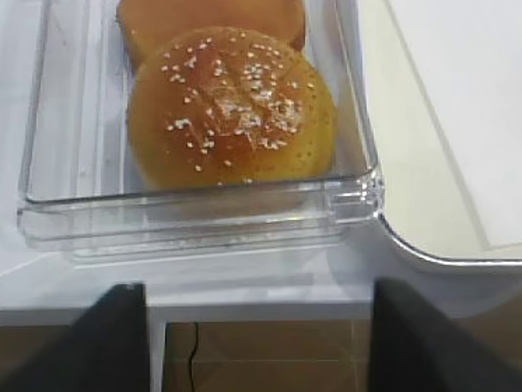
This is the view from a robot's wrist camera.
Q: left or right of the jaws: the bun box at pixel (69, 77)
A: left
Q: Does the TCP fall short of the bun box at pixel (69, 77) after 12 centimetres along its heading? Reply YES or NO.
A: YES
